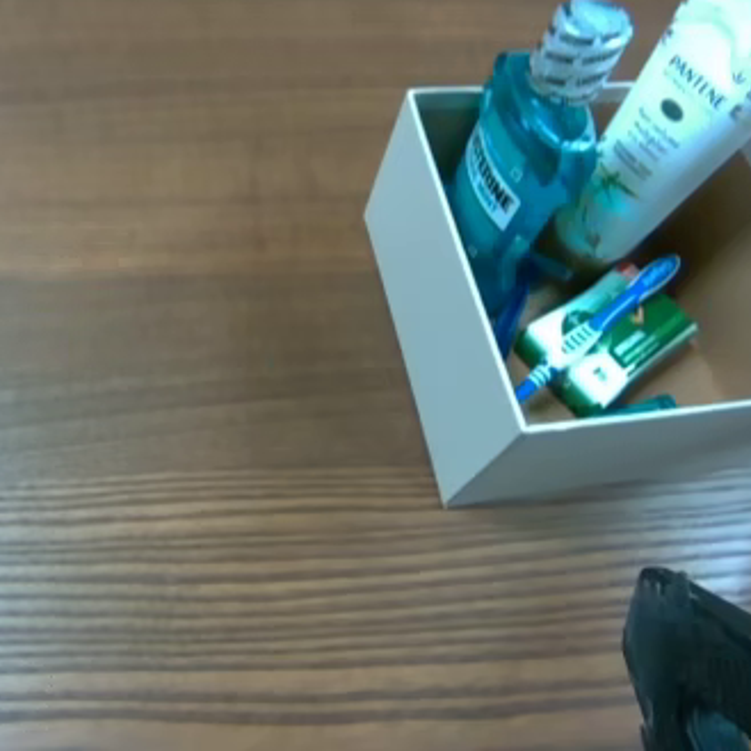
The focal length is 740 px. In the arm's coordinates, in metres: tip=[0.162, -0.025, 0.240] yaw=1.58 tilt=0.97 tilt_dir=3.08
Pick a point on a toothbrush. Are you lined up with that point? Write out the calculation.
Toothbrush: at (663, 270)
Going straight down, the gripper lands at: (211, 708)
Error right in the image ≈ 0.239 m
Error up in the image ≈ 0.220 m
Image right, in the arm's axes = (cos(yaw), sin(yaw)) = (cos(1.58), sin(1.58)) = (-0.009, 1.000)
Image up, in the arm's axes = (-sin(yaw), cos(yaw)) = (-1.000, -0.009)
Move = error right × image right + error up × image up = 0.239 × (-0.009, 1.000) + 0.220 × (-1.000, -0.009) = (-0.222, 0.237) m
New position = tip + move = (0.162, -0.025) + (-0.222, 0.237) = (-0.060, 0.212) m
Distance to move = √((-0.222)² + 0.237²) = 0.325 m
Lined up (within 0.02 m)? 0.325 ≥ 0.02, so no
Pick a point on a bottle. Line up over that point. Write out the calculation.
Bottle: at (526, 170)
Going straight down, the gripper lands at: (211, 708)
Error right in the image ≈ 0.127 m
Error up in the image ≈ 0.212 m
Image right, in the arm's axes = (cos(yaw), sin(yaw)) = (cos(1.58), sin(1.58)) = (-0.009, 1.000)
Image up, in the arm's axes = (-sin(yaw), cos(yaw)) = (-1.000, -0.009)
Move = error right × image right + error up × image up = 0.127 × (-0.009, 1.000) + 0.212 × (-1.000, -0.009) = (-0.213, 0.125) m
New position = tip + move = (0.162, -0.025) + (-0.213, 0.125) = (-0.051, 0.100) m
Distance to move = √((-0.213)² + 0.125²) = 0.247 m
Lined up before the move (within 0.02 m)? 0.247 ≥ 0.02, so no
